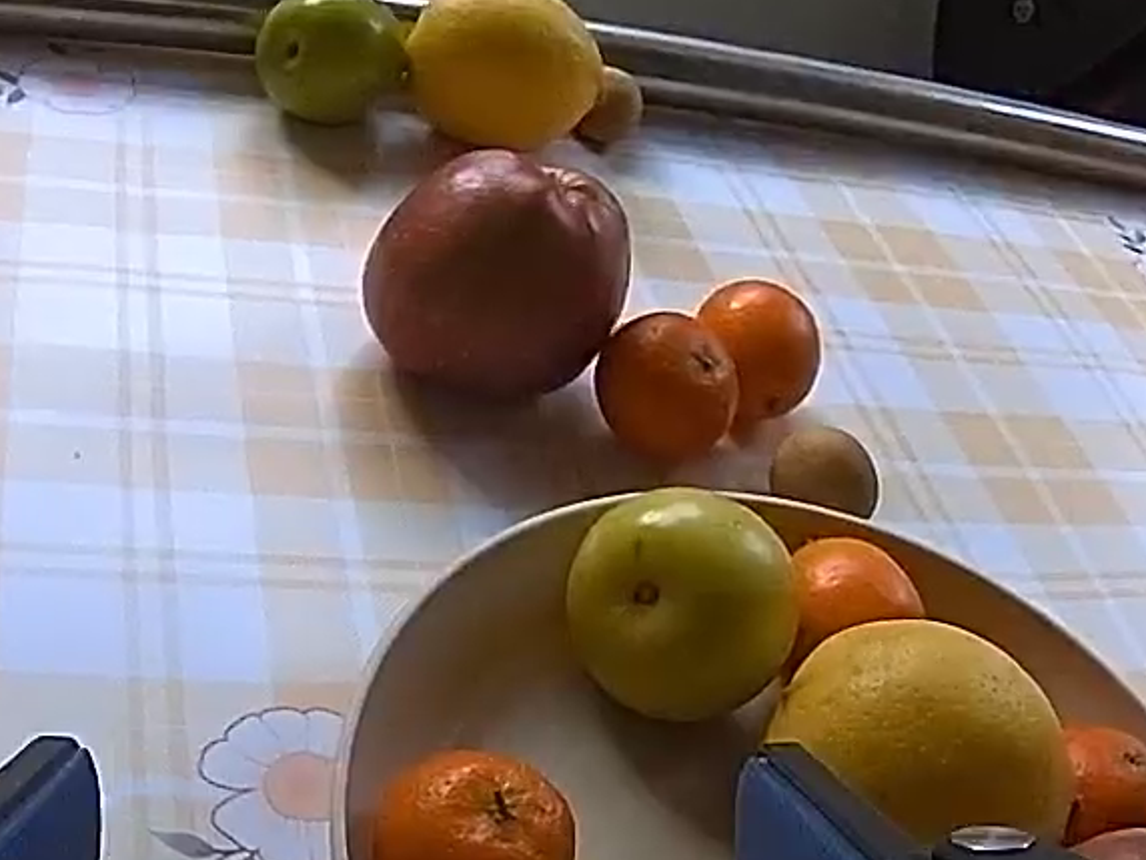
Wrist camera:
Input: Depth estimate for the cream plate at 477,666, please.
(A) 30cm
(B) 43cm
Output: A
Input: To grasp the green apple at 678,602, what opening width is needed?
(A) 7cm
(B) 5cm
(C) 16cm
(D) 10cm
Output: B
